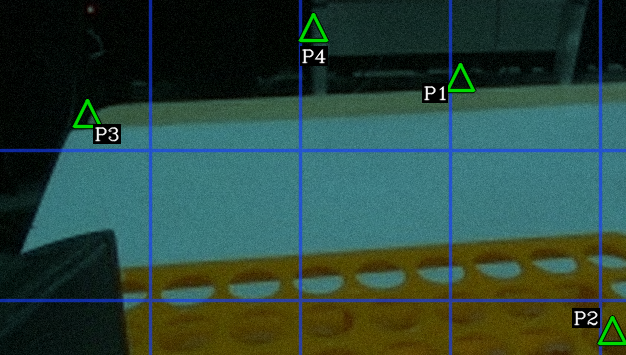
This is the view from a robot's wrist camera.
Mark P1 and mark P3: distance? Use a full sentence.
The distance of mark P1 from mark P3 is about 1.36 metres.
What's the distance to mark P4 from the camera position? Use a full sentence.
Along the camera's viewing axis, mark P4 is 1.79 metres out.
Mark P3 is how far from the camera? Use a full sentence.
The range from the camera to mark P3 is 1.53 metres.
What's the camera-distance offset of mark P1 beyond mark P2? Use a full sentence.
With mark P2 set to zero depth, mark P1 sits at 2.16 metres.
